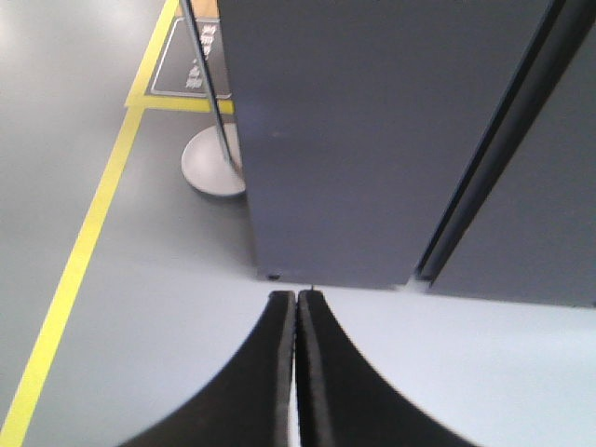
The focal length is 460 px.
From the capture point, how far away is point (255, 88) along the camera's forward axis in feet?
2.100

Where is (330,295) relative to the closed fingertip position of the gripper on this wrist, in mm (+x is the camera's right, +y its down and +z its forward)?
(79, 180, 1048)

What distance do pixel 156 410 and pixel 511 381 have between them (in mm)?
787

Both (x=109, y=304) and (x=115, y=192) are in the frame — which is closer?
(x=109, y=304)

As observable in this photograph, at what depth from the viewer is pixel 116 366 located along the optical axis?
1.072 meters

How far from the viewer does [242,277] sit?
1.185 m

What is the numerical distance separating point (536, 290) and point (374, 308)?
37.5 cm

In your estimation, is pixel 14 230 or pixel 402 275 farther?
pixel 14 230

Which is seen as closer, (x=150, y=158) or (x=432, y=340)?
(x=432, y=340)

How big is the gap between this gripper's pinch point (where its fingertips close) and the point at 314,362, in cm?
3.7

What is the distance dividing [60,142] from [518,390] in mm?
1430

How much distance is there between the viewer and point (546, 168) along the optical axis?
723 millimetres

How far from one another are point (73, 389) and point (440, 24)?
1.045 meters

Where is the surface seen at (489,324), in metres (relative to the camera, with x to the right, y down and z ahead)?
(0.455, 0.267, 1.114)

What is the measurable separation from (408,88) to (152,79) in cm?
118.8

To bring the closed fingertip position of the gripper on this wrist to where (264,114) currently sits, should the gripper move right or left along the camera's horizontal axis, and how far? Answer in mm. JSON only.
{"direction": "left", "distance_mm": 50}

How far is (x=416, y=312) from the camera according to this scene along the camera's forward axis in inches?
44.56

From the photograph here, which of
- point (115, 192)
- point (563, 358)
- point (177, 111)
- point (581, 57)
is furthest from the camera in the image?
point (177, 111)

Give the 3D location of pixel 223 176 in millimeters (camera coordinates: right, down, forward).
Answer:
(-215, -104, 1319)

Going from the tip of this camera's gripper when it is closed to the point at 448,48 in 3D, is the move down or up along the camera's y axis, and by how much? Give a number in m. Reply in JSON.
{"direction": "up", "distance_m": 0.232}

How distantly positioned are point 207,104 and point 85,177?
43.8cm

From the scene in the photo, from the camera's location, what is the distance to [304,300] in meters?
0.109

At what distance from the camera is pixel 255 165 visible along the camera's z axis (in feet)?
2.557

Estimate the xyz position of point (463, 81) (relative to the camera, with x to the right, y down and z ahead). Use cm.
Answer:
(21.6, -17.3, 60.9)

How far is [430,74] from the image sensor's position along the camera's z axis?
60.3 centimetres

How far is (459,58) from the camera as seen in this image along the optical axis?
58.0cm

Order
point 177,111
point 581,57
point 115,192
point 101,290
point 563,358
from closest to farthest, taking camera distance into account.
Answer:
1. point 581,57
2. point 563,358
3. point 101,290
4. point 115,192
5. point 177,111
